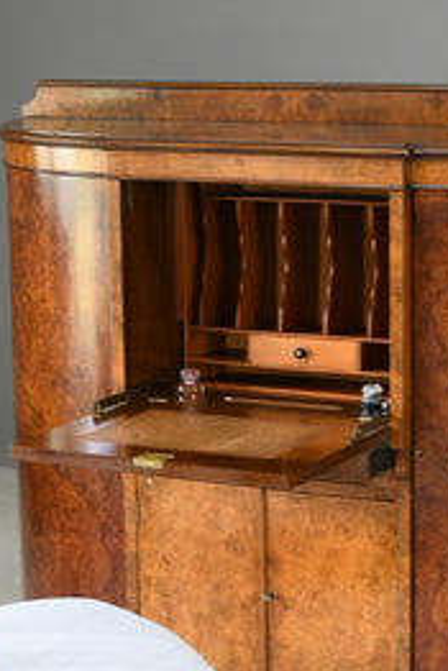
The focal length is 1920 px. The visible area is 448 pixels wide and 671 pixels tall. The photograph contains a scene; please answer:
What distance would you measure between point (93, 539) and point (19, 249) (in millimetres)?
576

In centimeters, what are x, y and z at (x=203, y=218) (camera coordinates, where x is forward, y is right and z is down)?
(375, -4, -23)

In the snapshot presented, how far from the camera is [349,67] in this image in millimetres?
5819

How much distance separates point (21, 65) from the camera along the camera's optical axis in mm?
6378

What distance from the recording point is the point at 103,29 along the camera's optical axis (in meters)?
6.20

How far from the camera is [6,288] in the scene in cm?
642

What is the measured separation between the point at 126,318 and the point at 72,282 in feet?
0.43

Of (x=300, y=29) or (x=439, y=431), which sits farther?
(x=300, y=29)

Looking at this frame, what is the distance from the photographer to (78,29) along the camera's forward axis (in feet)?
20.5

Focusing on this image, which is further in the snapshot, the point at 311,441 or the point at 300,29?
the point at 300,29

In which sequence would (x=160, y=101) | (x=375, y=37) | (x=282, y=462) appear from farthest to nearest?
(x=375, y=37) → (x=160, y=101) → (x=282, y=462)

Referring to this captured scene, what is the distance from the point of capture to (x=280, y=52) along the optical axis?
5.93 m

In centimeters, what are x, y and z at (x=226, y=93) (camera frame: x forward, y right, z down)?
(371, 1, -46)

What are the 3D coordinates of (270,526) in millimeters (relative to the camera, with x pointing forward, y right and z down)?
(3510, 84, 350)

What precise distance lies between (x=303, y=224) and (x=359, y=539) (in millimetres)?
700

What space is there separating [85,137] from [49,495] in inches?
27.9

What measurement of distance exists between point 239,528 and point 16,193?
778 mm

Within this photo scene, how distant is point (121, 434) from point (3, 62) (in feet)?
10.8

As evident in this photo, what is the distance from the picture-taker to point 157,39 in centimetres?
611

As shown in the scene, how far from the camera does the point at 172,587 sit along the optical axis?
3.61 m

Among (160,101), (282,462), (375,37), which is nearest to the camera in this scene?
(282,462)

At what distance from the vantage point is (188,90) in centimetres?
376

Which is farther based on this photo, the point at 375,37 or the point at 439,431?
the point at 375,37
